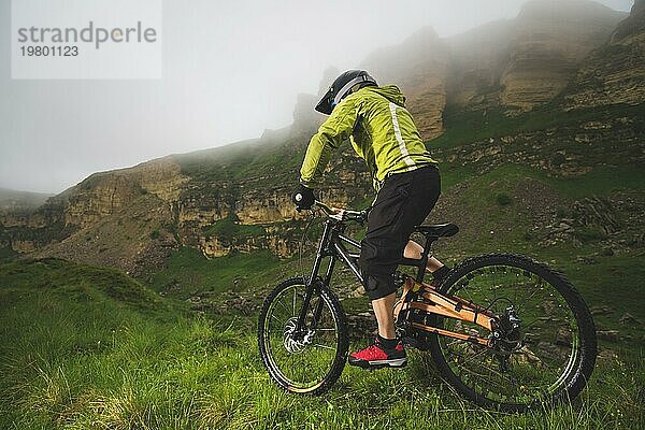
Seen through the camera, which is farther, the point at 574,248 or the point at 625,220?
the point at 625,220

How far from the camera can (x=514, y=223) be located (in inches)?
2023

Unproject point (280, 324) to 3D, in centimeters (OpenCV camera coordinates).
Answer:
(-53, 135, 524)

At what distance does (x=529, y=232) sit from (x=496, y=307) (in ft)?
161

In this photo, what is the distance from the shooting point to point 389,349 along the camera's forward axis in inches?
156

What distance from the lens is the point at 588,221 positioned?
1726 inches

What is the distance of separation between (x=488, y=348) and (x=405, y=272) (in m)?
1.03

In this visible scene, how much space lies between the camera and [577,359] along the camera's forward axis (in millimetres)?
3414

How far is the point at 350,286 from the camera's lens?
2947 centimetres

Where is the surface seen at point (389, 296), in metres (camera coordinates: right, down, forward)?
(0.63, 0.76, 3.95)

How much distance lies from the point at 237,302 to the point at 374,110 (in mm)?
39095

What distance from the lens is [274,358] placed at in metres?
5.05

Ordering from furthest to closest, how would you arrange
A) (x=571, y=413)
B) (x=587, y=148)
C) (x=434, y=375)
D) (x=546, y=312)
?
(x=587, y=148) > (x=434, y=375) > (x=546, y=312) > (x=571, y=413)

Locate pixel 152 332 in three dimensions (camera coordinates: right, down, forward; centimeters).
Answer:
(-336, 232, 832)

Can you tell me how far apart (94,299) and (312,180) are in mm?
13833

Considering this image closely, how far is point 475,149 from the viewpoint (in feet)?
257

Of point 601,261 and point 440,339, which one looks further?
point 601,261

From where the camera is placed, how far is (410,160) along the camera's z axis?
4031 mm

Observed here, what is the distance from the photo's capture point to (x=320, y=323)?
487cm

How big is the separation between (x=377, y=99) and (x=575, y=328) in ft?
8.99

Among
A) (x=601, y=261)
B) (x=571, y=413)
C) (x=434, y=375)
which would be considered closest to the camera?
(x=571, y=413)

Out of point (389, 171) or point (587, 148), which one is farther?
point (587, 148)

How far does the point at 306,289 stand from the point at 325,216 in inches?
34.6
